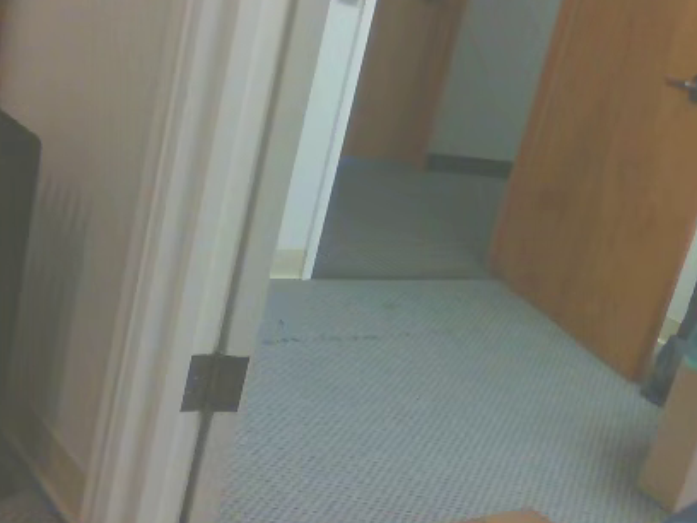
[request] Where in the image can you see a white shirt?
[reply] not found
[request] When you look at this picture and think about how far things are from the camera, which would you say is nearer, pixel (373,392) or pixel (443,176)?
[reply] pixel (373,392)
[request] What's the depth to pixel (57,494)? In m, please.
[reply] 1.87 metres
